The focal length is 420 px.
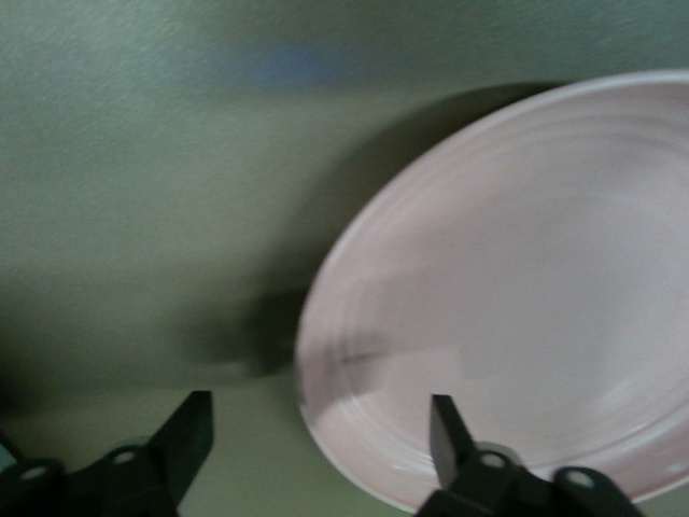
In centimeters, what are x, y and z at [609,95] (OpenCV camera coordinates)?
(7.5, -4.8, 11.8)

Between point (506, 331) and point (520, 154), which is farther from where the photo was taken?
point (506, 331)

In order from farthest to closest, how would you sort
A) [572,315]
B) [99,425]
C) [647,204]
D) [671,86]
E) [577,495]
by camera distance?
[99,425] → [572,315] → [647,204] → [671,86] → [577,495]

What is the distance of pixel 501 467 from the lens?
0.11 metres

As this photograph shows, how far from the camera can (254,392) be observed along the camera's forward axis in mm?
179

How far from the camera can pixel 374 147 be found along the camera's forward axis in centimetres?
13.1

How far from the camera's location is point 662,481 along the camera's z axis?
0.620 feet

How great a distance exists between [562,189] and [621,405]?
0.375ft

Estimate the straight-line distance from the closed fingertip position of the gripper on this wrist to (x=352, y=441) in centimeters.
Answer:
2.0

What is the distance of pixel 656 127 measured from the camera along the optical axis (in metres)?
0.13

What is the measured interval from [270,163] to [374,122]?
35 mm

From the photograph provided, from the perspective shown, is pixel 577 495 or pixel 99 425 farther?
pixel 99 425

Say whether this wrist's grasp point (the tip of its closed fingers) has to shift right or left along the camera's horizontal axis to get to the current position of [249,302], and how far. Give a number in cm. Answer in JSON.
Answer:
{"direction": "left", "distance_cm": 2.7}

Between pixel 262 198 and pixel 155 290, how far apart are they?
5.5 centimetres

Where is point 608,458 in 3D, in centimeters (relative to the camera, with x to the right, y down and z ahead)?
(12.4, 9.3, 19.7)

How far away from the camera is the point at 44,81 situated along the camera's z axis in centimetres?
11.7

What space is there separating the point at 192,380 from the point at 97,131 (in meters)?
0.10

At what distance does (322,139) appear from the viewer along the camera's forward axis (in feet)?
0.42

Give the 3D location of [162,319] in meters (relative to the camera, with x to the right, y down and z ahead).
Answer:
(-0.071, 0.021, 0.159)

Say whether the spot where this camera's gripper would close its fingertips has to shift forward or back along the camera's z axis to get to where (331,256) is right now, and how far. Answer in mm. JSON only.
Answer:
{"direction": "back", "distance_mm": 38}

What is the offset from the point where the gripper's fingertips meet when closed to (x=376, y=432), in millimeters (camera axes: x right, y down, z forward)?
(23, 11, 17)

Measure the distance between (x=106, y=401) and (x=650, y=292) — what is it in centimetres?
22.7

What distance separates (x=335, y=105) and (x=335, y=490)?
0.19m

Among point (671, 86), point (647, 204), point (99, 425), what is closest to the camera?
point (671, 86)

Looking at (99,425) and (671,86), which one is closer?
(671,86)

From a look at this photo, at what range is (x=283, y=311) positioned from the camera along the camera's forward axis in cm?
16.0

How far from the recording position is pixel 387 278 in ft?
0.50
